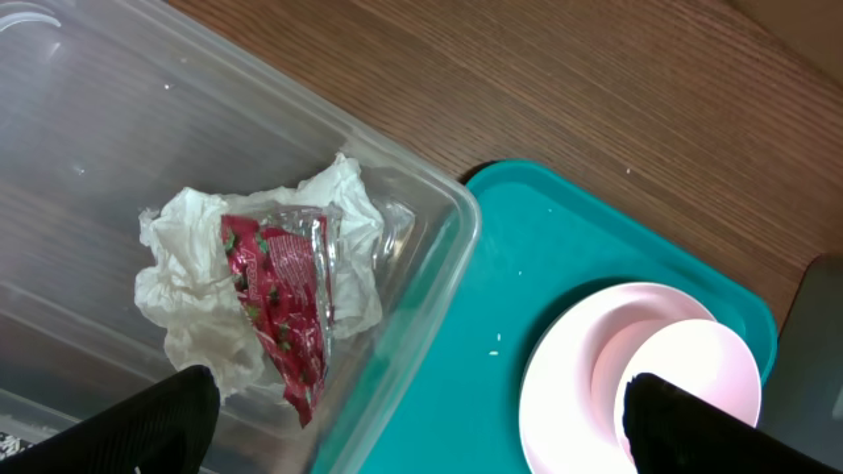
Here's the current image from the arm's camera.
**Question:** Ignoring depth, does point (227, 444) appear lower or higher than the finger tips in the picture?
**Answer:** lower

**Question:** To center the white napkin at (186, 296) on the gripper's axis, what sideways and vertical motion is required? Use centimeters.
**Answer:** left by 13.7 cm and down by 6.7 cm

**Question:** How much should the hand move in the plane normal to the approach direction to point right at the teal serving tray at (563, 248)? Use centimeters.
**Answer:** right by 10.8 cm and down by 7.9 cm

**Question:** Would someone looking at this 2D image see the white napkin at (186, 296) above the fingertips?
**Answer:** yes

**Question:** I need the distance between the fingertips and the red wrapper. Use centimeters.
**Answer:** 16.4 cm

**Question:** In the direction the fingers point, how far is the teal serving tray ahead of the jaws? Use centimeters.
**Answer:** 22.2 cm

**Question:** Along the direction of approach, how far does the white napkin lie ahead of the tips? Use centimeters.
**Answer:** 13.5 cm

